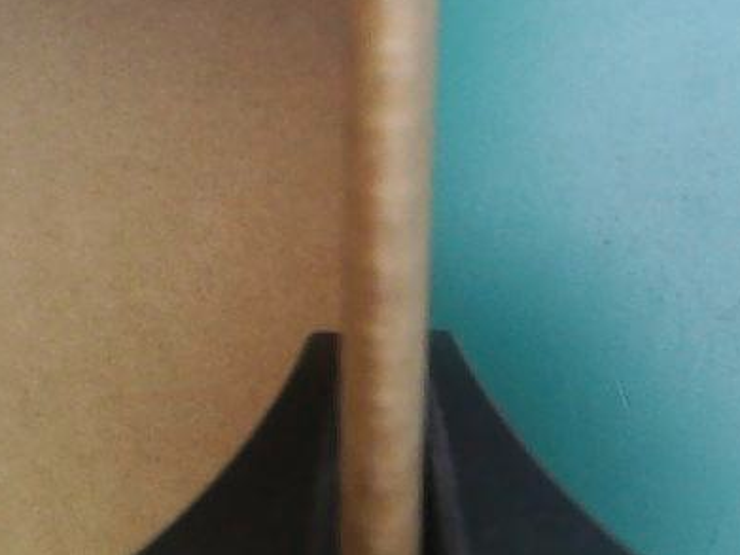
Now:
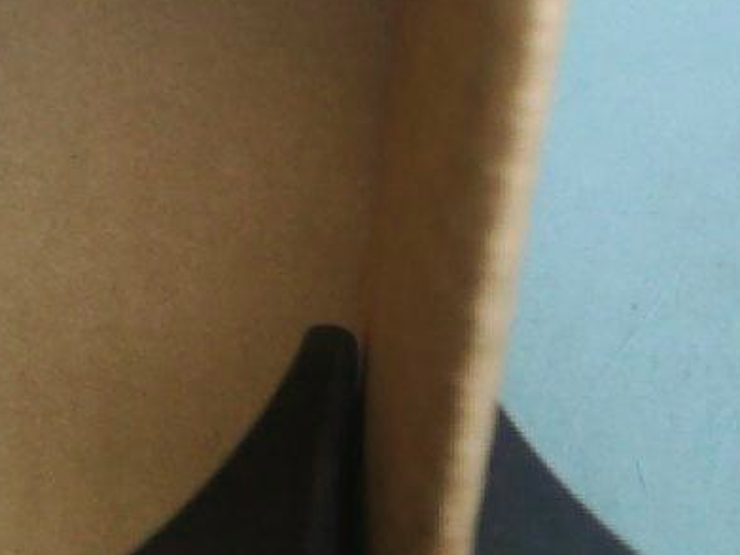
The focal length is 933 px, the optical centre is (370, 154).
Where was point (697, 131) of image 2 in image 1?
[659, 79]
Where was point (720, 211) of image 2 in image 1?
[683, 149]
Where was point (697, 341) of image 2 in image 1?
[665, 270]
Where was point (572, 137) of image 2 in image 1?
[543, 98]
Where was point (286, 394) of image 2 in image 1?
on the gripper
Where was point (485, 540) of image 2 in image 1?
on the gripper
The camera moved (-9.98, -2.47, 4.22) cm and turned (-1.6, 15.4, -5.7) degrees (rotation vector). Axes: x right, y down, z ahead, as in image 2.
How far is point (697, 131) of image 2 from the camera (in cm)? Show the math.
Match in image 1: (659, 79)
Lens distortion: small
Corrected for the turn = (659, 79) rotated by (1.6, -15.4, 5.7) degrees = (407, 72)
Disparity in x = 407 - 697 = -290 px
Pixels from centre = 407 - 370 = 37 px
Depth = (focal length × move right - pixels from centre × move ahead) / disparity = (933 × (-9.98) - 37 × 4.22) / (-290) = (-9311.34 - 156.14) / (-290) = -9467.48 / (-290) = 32.6 cm
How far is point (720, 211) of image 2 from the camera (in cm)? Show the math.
Match in image 1: (683, 149)
Lens distortion: small
Corrected for the turn = (683, 149) rotated by (1.6, -15.4, 5.7) degrees = (422, 141)
Disparity in x = 422 - 720 = -298 px
Pixels from centre = 422 - 370 = 52 px
Depth = (focal length × move right - pixels from centre × move ahead) / disparity = (933 × (-9.98) - 52 × 4.22) / (-298) = (-9311.34 - 219.44) / (-298) = -9530.78 / (-298) = 32.0 cm
